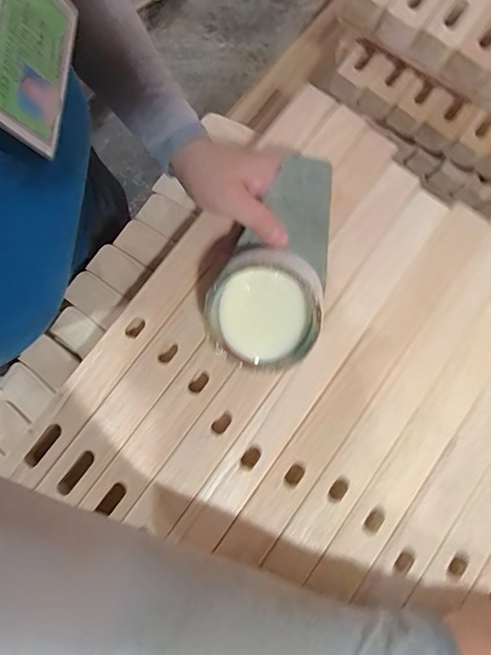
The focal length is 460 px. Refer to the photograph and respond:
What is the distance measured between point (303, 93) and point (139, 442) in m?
0.334

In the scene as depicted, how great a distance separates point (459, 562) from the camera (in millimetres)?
375

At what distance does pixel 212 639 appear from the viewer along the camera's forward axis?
0.282 m

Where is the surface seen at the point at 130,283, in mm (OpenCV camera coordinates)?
(-108, -41, 424)

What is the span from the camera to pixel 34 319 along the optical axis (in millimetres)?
286

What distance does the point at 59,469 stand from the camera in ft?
1.169

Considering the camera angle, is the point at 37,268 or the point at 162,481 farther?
the point at 162,481

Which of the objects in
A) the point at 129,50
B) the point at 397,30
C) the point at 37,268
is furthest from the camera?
the point at 397,30

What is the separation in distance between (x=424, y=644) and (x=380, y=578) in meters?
0.049

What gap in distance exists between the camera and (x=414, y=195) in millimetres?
400

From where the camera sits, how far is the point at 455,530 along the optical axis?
0.378 meters

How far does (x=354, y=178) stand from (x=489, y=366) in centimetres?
19.1

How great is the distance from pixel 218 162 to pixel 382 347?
195 millimetres

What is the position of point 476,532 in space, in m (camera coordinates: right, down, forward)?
(0.176, 0.155, 0.380)

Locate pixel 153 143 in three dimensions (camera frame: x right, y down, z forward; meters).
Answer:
(-0.075, -0.149, 0.361)

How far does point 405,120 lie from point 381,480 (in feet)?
1.143

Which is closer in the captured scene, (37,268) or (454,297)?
(37,268)

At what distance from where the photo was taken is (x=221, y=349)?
0.331 meters

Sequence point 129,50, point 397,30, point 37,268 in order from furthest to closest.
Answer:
point 397,30 → point 129,50 → point 37,268

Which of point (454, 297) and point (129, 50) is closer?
point (129, 50)

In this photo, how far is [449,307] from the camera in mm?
389

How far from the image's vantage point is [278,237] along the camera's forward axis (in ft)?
1.096

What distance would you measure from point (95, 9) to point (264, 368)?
0.307 meters
